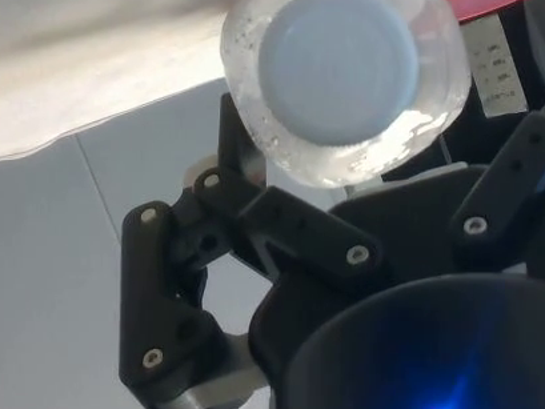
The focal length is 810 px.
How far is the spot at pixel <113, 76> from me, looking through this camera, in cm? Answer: 34.7 cm.
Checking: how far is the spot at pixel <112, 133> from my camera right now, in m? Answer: 1.205 m.
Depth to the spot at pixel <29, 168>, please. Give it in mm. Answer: 1156 mm.
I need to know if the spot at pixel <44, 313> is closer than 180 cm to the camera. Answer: Yes.
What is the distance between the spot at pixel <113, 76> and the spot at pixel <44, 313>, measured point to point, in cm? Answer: 88.7 cm.
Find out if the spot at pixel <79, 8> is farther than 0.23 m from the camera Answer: No.
